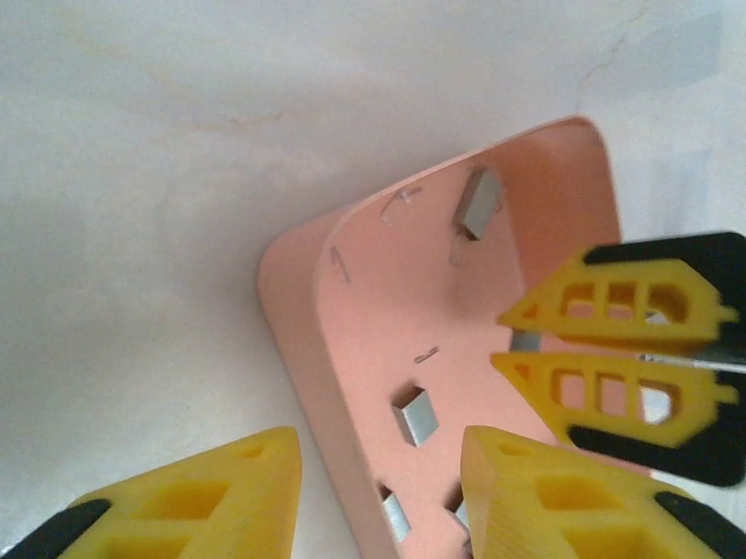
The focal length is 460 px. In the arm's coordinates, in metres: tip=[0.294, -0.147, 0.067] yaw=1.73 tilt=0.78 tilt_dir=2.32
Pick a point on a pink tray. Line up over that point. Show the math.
Pink tray: at (280, 290)
Going straight down, the gripper lands at: (335, 426)
Error right in the picture ≈ -0.007 m
Error up in the picture ≈ 0.032 m
Picture right, in the arm's axes = (cos(yaw), sin(yaw)) = (cos(1.73), sin(1.73)) = (-0.159, 0.987)
Picture up, in the arm's axes = (-sin(yaw), cos(yaw)) = (-0.987, -0.159)
Move = error right × picture right + error up × picture up = -0.007 × (-0.159, 0.987) + 0.032 × (-0.987, -0.159) = (-0.030, -0.012) m
Target = tip + move = (0.294, -0.147) + (-0.030, -0.012) = (0.264, -0.159) m
Length of the move = √((-0.030)² + (-0.012)²) = 0.032 m
Lined up before the move (within 0.02 m)? 0.032 ≥ 0.02, so no
